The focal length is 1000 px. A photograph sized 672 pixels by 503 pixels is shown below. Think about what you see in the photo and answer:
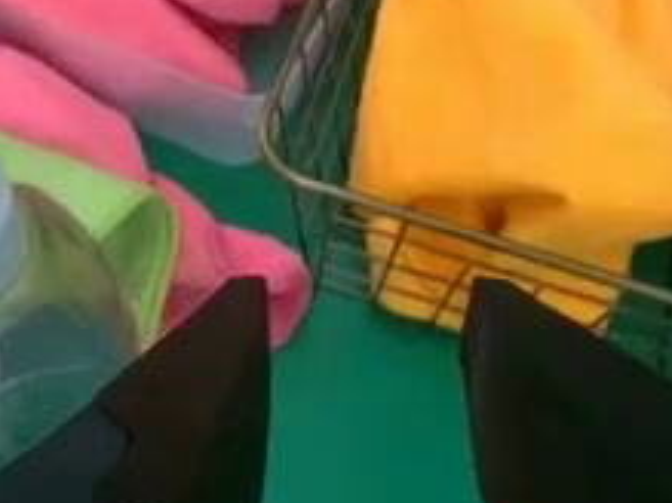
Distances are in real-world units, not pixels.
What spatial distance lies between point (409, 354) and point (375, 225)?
0.057 metres

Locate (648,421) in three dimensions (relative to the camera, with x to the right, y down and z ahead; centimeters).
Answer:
(2.2, 1.2, 7.4)

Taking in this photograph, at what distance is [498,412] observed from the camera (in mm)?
93

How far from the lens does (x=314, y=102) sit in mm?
449

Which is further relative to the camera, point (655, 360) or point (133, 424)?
point (655, 360)

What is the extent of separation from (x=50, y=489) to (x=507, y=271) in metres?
0.358

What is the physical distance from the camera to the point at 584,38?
0.385 metres

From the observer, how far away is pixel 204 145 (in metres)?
0.462

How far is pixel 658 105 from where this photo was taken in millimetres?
379

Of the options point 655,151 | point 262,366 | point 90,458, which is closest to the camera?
point 90,458

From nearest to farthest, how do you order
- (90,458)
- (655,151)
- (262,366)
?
1. (90,458)
2. (262,366)
3. (655,151)

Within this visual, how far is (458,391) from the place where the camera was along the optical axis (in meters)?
0.430

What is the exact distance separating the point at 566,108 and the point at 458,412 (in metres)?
0.133

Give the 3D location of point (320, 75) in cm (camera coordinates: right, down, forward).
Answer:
(-0.8, -8.1, 45.1)

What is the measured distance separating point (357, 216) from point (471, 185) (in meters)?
0.070

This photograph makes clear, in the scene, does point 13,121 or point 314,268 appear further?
point 314,268

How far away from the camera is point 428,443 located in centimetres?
41.7

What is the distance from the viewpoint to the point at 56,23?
418 millimetres

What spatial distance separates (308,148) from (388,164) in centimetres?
6.6

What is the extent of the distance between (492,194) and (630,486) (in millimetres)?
335

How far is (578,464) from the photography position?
0.250 ft

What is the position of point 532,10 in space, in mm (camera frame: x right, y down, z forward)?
(77, -95, 392)
